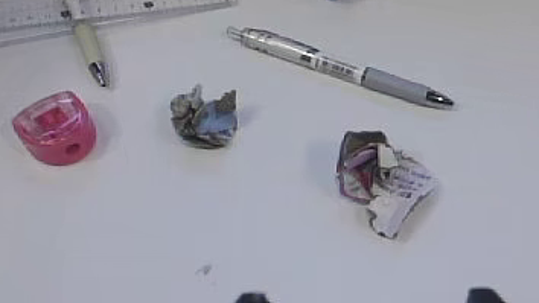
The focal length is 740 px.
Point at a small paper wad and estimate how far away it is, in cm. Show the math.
Pixel: (381, 177)
Opposite edges: (340, 149), (413, 210)
Apparent size = √((413 - 340)² + (210 - 149)²) = 95 px
Actual size ≈ 5.0 cm
Distance = focal length · actual size / apparent size = 740 · 5.0 / 95 = 38.9 cm
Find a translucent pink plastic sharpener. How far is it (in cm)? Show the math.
Pixel: (55, 127)
Opposite edges: (41, 100), (72, 162)
Apparent size = √((72 - 41)² + (162 - 100)²) = 69 px
Actual size ≈ 4.0 cm
Distance = focal length · actual size / apparent size = 740 · 4.0 / 69 = 42.9 cm
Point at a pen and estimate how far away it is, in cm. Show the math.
Pixel: (262, 40)
Opposite edges: (229, 29), (450, 106)
Apparent size = √((450 - 229)² + (106 - 29)²) = 234 px
Actual size ≈ 15.0 cm
Distance = focal length · actual size / apparent size = 740 · 15.0 / 234 = 47.4 cm
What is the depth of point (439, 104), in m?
0.43
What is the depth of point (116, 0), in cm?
48.3
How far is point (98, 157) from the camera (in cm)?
41.5
